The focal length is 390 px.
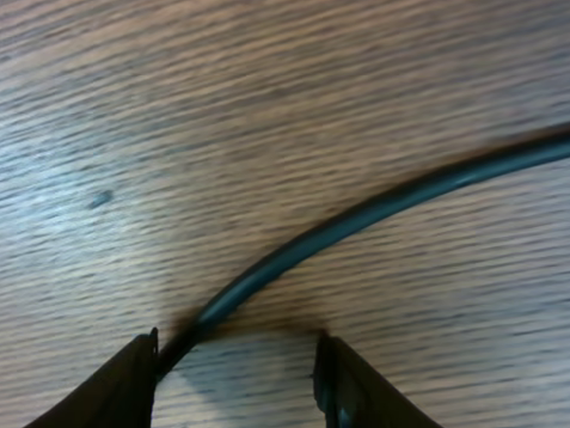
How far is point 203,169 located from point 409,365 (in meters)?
0.070

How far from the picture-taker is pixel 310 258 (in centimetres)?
9.6

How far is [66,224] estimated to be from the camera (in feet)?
0.314

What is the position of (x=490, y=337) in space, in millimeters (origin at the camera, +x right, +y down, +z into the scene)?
(49, 29, 98)

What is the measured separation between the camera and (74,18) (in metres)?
0.088

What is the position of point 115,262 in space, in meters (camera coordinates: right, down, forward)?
(-0.044, 0.013, 0.097)

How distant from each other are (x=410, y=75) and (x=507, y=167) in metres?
0.029

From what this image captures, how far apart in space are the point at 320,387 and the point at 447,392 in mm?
32

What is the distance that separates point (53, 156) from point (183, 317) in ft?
0.176

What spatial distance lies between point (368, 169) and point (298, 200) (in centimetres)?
1.8

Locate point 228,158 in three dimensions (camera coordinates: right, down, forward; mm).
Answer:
(-14, -13, 92)

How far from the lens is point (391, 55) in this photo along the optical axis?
88mm

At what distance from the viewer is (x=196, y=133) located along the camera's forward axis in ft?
0.300

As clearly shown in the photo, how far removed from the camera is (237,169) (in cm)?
9.3

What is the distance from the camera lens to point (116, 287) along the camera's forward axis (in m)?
0.098

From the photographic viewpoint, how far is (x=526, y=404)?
0.100 metres

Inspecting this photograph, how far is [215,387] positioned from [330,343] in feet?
0.119

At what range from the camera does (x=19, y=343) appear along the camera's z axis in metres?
0.101
